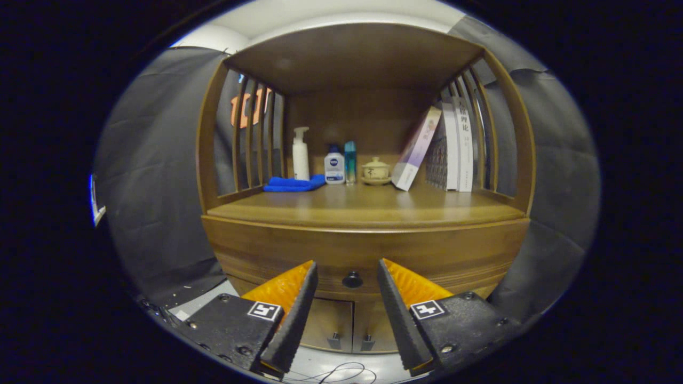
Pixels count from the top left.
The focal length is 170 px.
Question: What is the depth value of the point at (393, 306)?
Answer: Around 82 millimeters

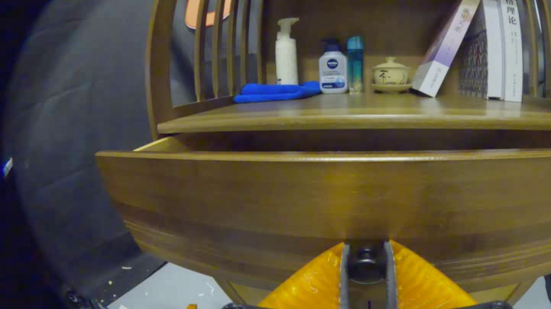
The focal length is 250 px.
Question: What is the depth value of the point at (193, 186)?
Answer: Around 172 millimeters

